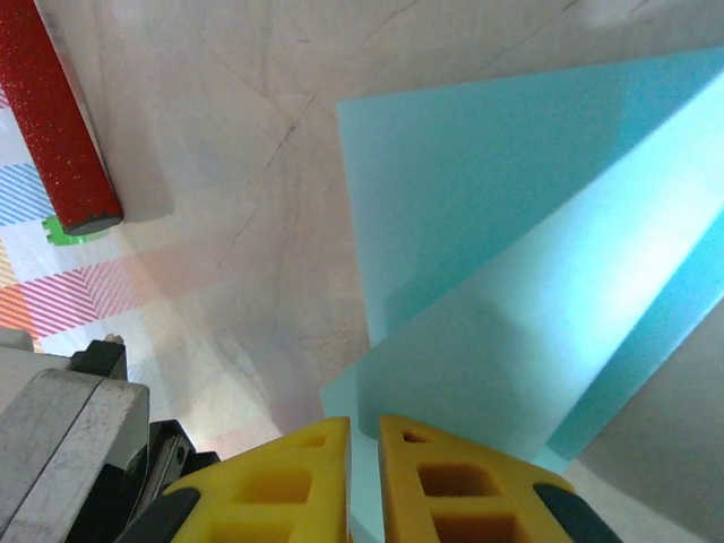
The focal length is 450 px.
Prompt: Tell which is farther away: point x=430, y=291 or point x=250, y=480.
Response: Point x=430, y=291.

Prompt: From the camera's point of view, which is nearer: point x=138, y=361 or point x=481, y=430?
Response: Point x=481, y=430.

Prompt: How far is point x=103, y=480 from me, looking through this camera? (in cm)
Response: About 8.9 centimetres.

Prompt: How far into the scene is point x=507, y=268, counting from the camera? (in cm)
Response: About 8.0 centimetres.

Prompt: What's the depth of point x=39, y=36 in this frame? (in cm)
Response: About 30.1 centimetres.

Prompt: Estimate, in the real 3D scene, the distance from point x=430, y=291 to point x=138, y=361. (in cm)
Response: About 45.1 centimetres.

Prompt: Q: distance between point x=481, y=430 and point x=507, y=268? (in cm)
Response: About 3.5 centimetres.

